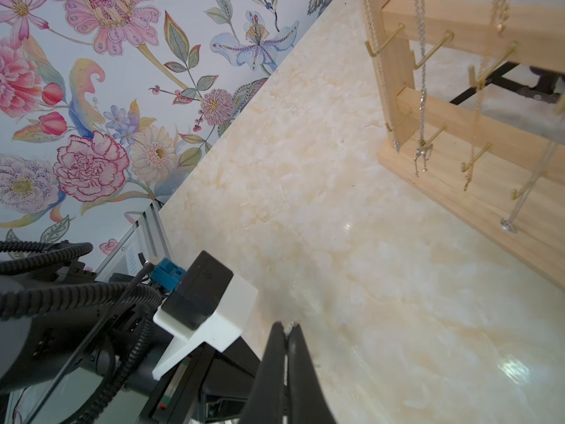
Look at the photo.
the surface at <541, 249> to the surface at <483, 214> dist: 5.0 centimeters
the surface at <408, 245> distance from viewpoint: 28.0 centimeters
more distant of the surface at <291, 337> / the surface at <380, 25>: The surface at <380, 25>
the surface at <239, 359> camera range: 18.4 centimeters
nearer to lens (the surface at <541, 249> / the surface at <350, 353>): The surface at <541, 249>
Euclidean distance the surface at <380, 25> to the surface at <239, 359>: 27.1 centimeters
